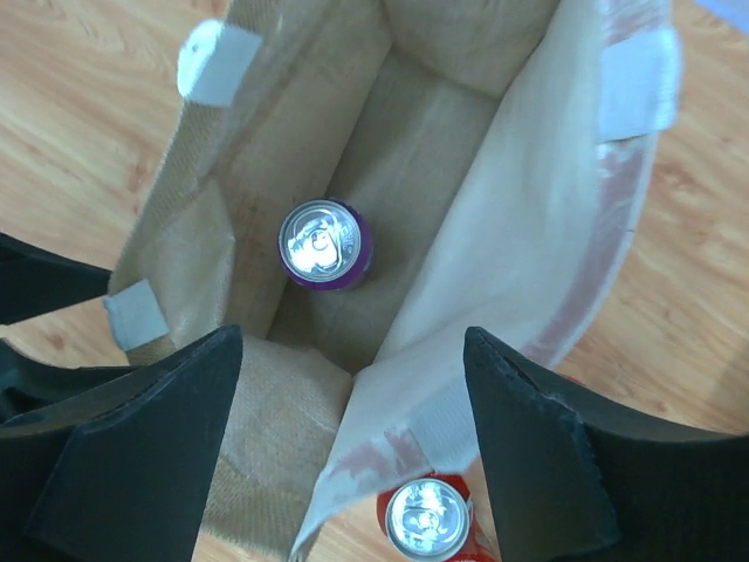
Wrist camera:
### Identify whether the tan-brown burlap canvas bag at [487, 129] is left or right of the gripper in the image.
Easy: right.

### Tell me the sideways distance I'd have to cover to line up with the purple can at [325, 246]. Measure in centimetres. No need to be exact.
From here, 2 centimetres left.

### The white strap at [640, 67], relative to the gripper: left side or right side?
Confirmed: right.

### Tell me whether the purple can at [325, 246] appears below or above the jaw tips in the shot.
The purple can at [325, 246] appears above the jaw tips in the shot.

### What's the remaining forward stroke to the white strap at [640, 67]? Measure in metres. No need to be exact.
0.10 metres.

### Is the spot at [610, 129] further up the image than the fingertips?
Yes.

